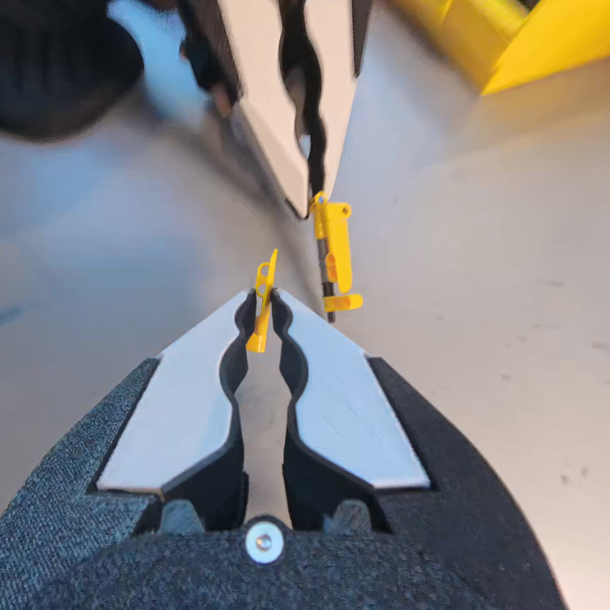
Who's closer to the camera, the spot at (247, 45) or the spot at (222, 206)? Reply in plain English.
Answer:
The spot at (247, 45) is closest.
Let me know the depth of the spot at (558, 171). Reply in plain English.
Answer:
Maybe 10.8 inches.
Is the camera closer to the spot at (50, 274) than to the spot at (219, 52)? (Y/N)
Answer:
N.
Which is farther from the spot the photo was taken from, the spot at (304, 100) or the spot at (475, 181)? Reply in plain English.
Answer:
The spot at (475, 181) is further.
